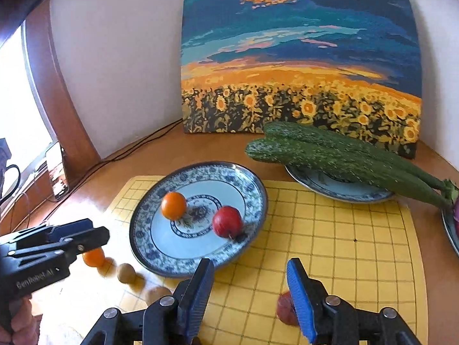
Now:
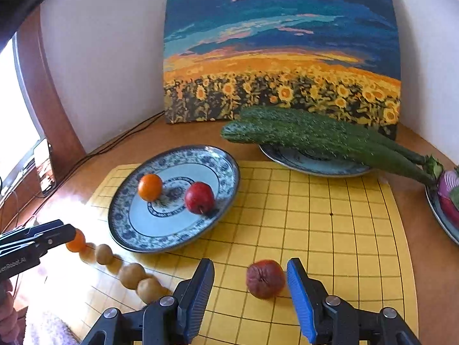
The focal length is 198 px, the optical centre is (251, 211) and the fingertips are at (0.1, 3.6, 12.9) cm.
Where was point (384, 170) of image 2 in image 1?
[405, 196]
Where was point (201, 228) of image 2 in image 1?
[230, 253]
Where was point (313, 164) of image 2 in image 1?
[338, 187]
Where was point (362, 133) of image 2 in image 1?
[386, 156]
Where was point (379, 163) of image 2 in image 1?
[401, 189]
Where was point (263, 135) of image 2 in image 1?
[290, 156]
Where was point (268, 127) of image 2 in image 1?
[296, 148]
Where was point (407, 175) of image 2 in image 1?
[426, 201]
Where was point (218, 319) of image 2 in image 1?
[247, 342]
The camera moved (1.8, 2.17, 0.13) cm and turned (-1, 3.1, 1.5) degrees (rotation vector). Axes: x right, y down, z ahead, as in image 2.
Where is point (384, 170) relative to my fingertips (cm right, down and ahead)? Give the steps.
In image 1: (405, 196)
Lens distortion: too large to triangulate
Depth ≈ 18.5 cm
Right of the camera ≈ 15.0 cm
Down from the camera ≈ -4.7 cm
Offset = (right, down, depth) − fingertips = (15.0, -4.7, 18.5) − (0.1, 3.6, 12.9) = (14.9, -8.3, 5.6) cm
Between the fingers? no
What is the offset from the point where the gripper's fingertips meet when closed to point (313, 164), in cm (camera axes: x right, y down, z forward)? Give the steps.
In image 1: (338, 187)
Lens distortion: small
Without the rotation = (338, 187) rotated by (1, -3.1, -1.5) degrees = (325, 182)
Disparity in y = 182 − 164 = 18 px
Pixels from centre = 182 − 211 = -29 px
Depth = (focal length × move down − pixels from centre × move ahead) / disparity = (198 × 2.17 − (-29) × 0.13) / 18 = (429.66 − (-3.77)) / 18 = 433.43 / 18 = 24.1 cm
Right of the camera ≈ 8.0 cm
Down from the camera ≈ -6.0 cm
Offset = (right, down, depth) − fingertips = (8.0, -6.0, 24.1) − (0.1, 3.6, 12.9) = (7.9, -9.6, 11.2) cm
Between the fingers? no
